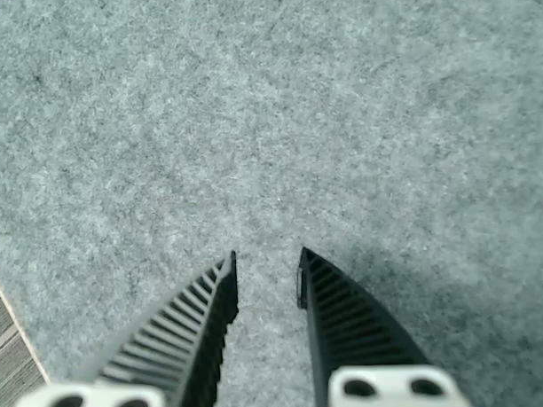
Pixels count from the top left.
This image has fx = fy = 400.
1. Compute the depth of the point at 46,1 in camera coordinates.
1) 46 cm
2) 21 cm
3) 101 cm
2
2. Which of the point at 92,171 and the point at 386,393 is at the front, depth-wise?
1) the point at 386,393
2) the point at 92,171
1
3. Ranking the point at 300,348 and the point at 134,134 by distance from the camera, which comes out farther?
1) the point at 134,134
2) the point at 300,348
1
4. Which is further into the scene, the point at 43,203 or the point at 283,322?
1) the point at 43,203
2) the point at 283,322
1
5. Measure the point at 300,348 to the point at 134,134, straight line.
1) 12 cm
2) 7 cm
1
